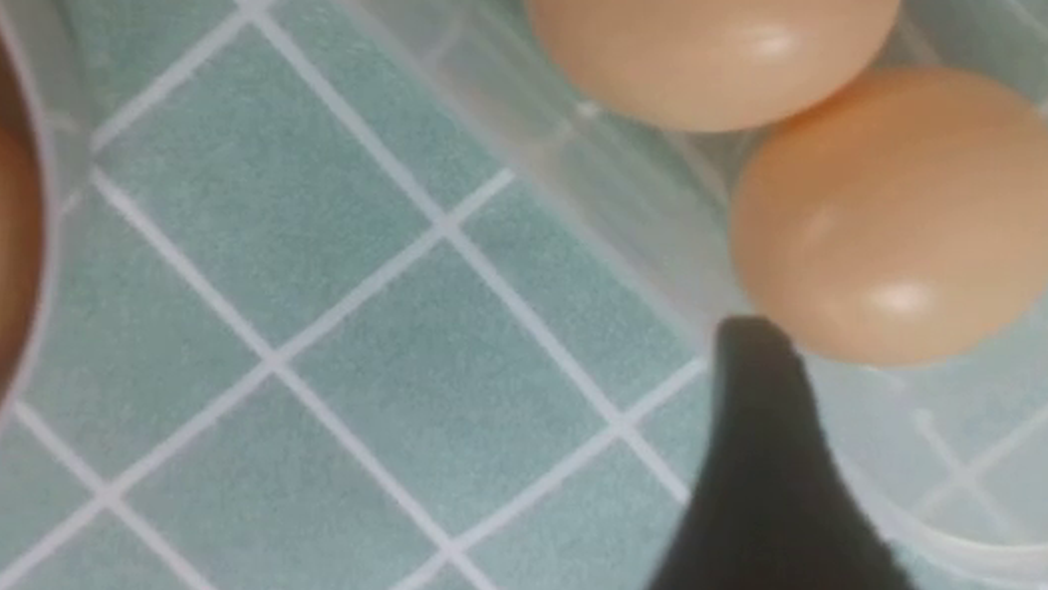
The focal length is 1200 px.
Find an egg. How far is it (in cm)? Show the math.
Location: (903, 218)
Endpoints: (836, 99), (978, 344)
Span in the image = √((978 − 836)² + (344 − 99)²) = 283 px
True span ≈ 3.9 cm
Distance from the camera = focal length × true span ÷ span in the image = 1200 × 3.9 ÷ 283 = 16.5 cm
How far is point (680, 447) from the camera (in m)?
0.217
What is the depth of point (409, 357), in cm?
21.1
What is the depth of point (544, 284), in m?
0.209
